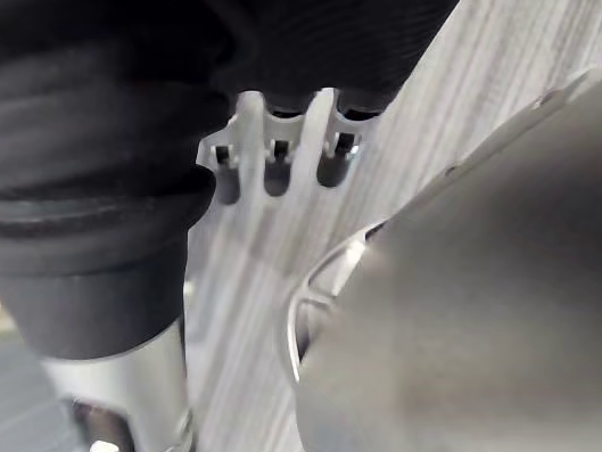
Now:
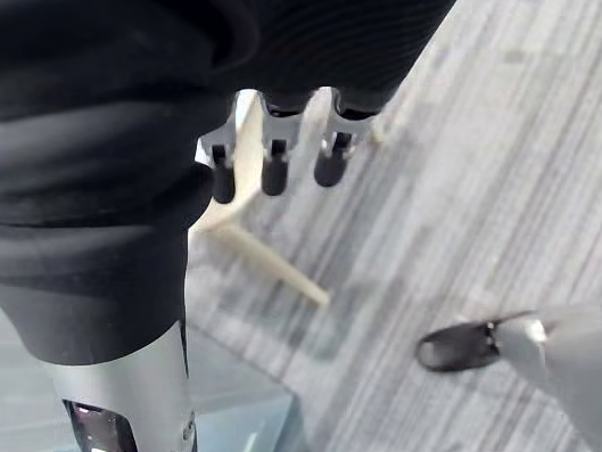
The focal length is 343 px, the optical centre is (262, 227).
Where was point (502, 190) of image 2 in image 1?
hidden
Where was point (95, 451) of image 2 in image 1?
on the gripper
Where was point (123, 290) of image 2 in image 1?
on the gripper
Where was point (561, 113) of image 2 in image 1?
hidden
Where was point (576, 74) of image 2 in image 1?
hidden
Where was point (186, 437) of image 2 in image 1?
on the gripper
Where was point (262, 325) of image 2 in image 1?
hidden
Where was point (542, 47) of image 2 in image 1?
hidden
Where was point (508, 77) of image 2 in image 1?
hidden
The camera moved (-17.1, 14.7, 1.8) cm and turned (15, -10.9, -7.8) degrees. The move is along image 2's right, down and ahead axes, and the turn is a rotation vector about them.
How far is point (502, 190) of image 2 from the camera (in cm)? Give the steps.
In image 1: hidden, so can't triangulate
Depth ≈ 60.4 cm
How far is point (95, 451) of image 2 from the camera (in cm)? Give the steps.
In image 1: it moves with the camera, so can't triangulate
Depth ≈ 8.2 cm
